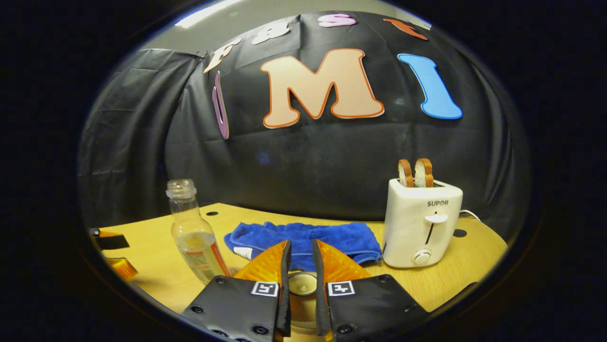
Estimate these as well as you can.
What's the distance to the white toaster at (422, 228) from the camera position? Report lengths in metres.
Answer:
Around 0.154 m.
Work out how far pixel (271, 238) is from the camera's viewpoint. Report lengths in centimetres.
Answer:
Around 30.4 cm.
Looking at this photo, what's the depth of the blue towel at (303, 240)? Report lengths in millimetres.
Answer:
Around 302 mm.
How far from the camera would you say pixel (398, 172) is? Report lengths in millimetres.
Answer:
Around 356 mm.
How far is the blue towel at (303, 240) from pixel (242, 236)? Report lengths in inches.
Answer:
Around 5.9 in.
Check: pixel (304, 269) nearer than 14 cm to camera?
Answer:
Nope.
